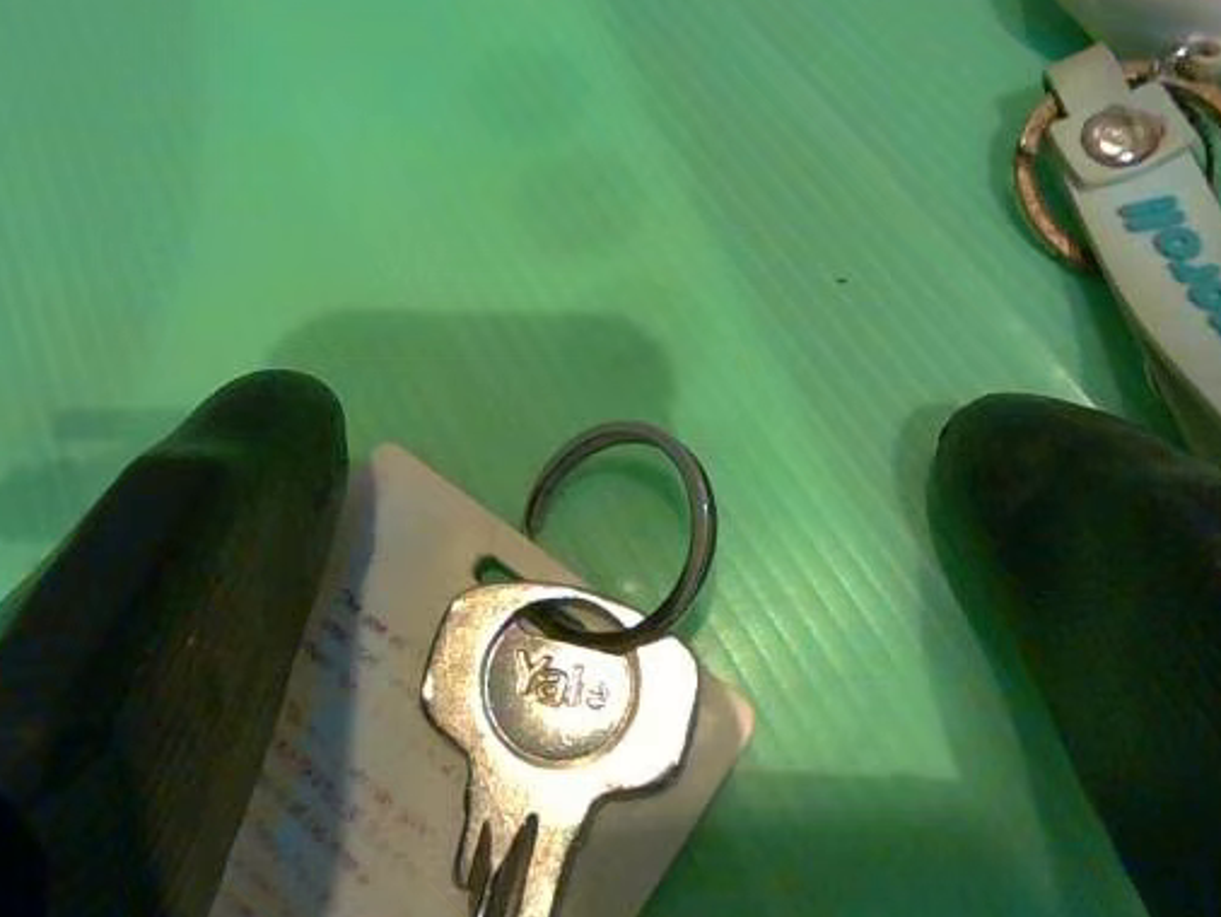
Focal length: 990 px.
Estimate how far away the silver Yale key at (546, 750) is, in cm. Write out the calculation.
Actual size ≈ 2.0 cm
Opposite edges: (464, 750), (684, 750)
Size in the image = 684 - 464 = 220 px
Distance from the camera = focal length * actual size / size in the image = 990 * 2.0 / 220 = 9.0 cm
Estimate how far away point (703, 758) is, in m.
0.090
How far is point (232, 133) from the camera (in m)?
0.138
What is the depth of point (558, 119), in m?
0.133
